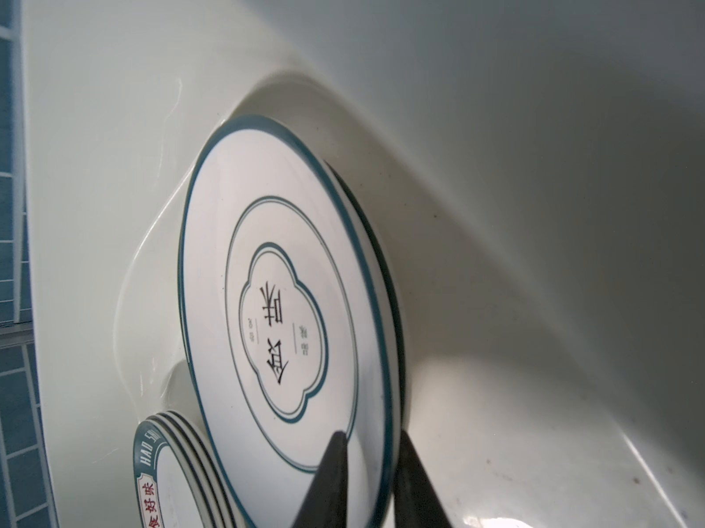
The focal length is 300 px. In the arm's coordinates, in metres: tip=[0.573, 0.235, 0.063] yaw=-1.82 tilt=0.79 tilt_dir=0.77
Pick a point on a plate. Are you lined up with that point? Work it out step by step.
Plate: pixel (288, 328)
Going straight down, the gripper lands at: (375, 434)
Offset right in the picture: about -0.060 m
Offset up in the picture: about 0.022 m
Picture right, in the arm's axes = (cos(yaw), sin(yaw)) = (cos(-1.82), sin(-1.82)) = (-0.247, -0.969)
Picture up, in the arm's axes = (-sin(yaw), cos(yaw)) = (0.969, -0.247)
Move = offset right * picture right + offset up * picture up = -0.060 * (-0.247, -0.969) + 0.022 * (0.969, -0.247) = (0.036, 0.053) m
Goal = tip + move = (0.573, 0.235) + (0.036, 0.053) = (0.609, 0.288) m
Length of the move = sqrt(0.036^2 + 0.053^2) = 0.064 m
Lined up (within 0.02 m)? 0.064 >= 0.02, so no
